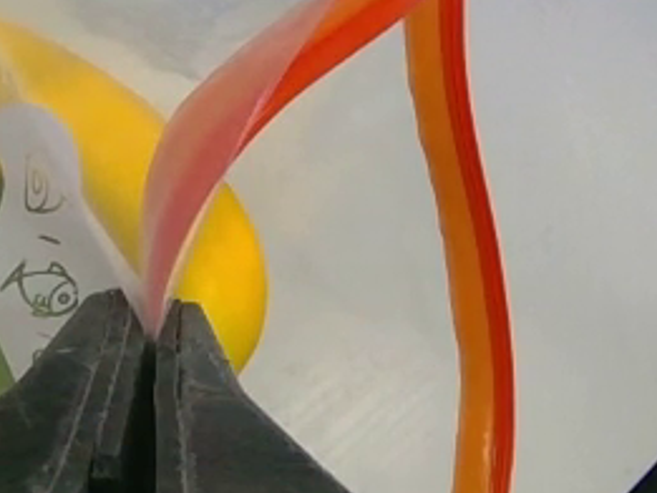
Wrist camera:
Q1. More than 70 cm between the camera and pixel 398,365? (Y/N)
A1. N

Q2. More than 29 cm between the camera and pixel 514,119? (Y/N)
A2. Y

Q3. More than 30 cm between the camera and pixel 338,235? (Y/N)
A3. Y

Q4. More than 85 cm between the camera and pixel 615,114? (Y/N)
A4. N

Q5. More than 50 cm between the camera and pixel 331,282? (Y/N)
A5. N

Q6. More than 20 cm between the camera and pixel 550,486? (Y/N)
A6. Y

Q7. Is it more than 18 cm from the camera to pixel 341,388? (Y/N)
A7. Y

